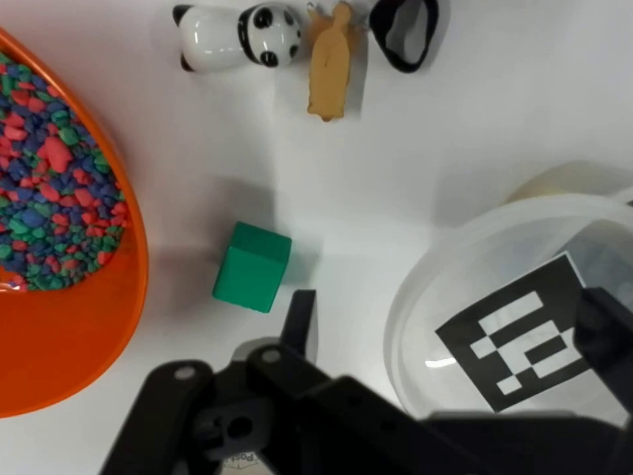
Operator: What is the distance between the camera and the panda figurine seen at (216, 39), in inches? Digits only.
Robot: 7.8
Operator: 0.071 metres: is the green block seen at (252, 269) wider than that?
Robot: no
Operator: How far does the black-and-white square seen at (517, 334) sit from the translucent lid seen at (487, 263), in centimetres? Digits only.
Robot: 3.5
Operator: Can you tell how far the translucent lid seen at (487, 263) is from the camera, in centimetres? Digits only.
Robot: 18.5
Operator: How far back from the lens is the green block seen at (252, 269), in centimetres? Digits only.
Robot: 22.5
